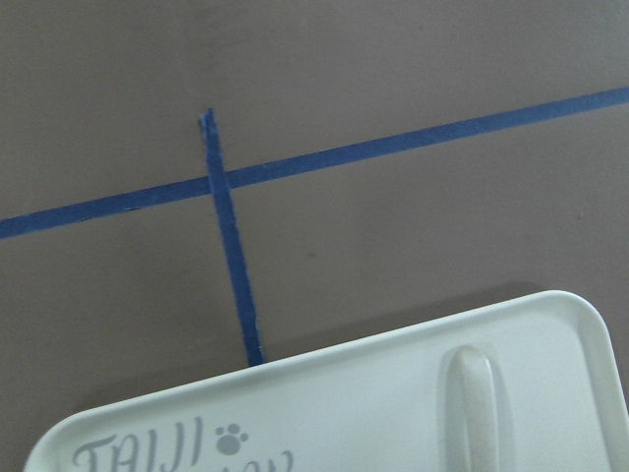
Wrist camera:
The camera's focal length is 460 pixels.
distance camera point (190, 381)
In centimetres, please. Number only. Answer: 24
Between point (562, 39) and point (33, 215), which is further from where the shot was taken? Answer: point (562, 39)
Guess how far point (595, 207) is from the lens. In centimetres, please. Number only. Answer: 28
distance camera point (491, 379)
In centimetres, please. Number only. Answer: 25
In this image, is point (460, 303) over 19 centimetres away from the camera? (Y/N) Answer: Y
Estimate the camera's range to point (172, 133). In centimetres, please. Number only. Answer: 25
